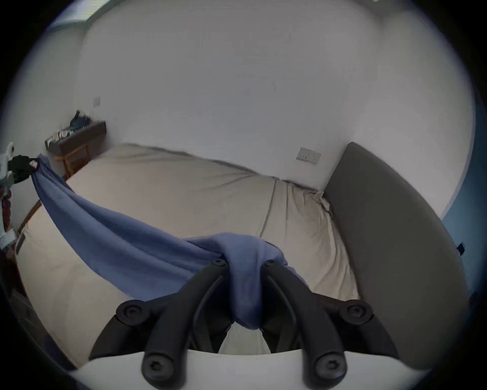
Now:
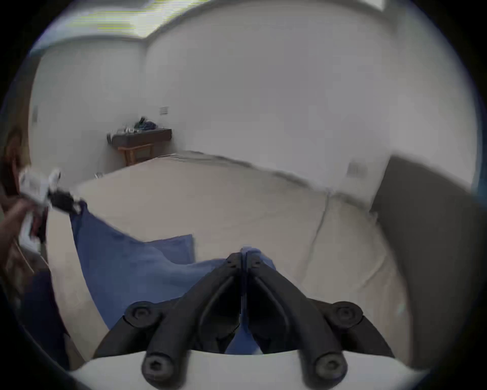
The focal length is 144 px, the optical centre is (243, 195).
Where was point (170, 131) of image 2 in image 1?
[104, 123]
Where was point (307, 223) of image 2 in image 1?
[249, 228]
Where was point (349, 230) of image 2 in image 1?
[297, 227]
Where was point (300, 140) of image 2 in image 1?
[243, 123]
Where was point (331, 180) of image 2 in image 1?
[279, 167]
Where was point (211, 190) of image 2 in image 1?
[142, 203]
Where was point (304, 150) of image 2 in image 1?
[247, 136]
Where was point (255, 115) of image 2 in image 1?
[190, 96]
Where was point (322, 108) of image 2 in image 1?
[270, 87]
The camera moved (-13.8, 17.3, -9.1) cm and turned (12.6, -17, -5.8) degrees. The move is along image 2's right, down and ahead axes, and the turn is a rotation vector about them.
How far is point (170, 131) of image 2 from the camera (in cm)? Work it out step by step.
In image 1: (104, 123)
Lens distortion: too large to triangulate
Depth ≈ 152.1 cm
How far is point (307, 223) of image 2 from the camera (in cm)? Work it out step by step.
In image 1: (249, 228)
Lens distortion: too large to triangulate
Depth ≈ 69.9 cm
